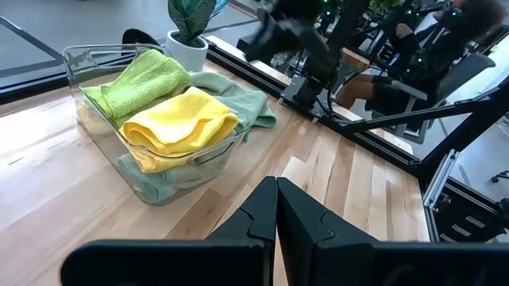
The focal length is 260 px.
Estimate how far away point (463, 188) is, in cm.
68.9
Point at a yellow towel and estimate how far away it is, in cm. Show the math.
Pixel: (179, 127)
Edge pixels: (132, 153), (223, 105)
Size in pixels = √((223 − 132)² + (153 − 105)²) = 103 px
Real size ≈ 14.4 cm
Depth = focal length × real size / size in pixels = 260 × 14.4 / 103 = 36.3 cm
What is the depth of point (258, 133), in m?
0.572
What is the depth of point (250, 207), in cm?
7.5
